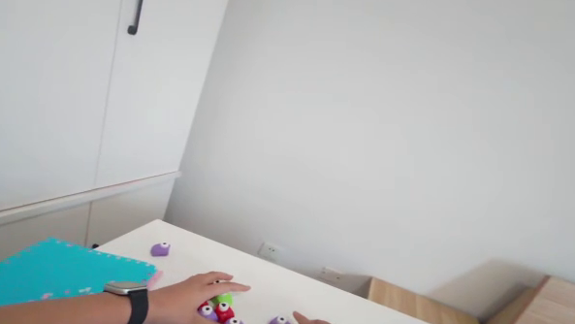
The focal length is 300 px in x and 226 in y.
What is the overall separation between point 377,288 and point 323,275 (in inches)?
9.93

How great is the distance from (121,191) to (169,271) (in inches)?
19.96

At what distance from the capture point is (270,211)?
1235 mm

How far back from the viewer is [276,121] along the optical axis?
107.1cm

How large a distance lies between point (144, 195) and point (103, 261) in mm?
584

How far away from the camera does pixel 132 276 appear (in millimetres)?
470

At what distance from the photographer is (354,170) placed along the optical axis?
1.319 m

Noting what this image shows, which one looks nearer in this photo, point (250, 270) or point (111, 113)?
point (250, 270)

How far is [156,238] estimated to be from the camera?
2.043 ft

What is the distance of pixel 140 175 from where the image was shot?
962 millimetres

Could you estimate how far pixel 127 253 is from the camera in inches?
21.96

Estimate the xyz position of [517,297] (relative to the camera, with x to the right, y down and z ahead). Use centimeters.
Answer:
(81.6, 63.5, 102.9)

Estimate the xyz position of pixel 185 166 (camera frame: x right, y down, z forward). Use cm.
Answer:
(-38.8, 2.8, 113.9)

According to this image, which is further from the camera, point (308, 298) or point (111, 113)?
point (111, 113)

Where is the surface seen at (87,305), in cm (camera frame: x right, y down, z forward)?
(-21.6, 20.5, 29.6)

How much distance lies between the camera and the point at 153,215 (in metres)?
1.148

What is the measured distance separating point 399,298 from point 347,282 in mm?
197

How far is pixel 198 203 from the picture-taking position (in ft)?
3.908

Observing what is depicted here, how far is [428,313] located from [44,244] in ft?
3.861

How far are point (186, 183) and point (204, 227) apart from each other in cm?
27.7
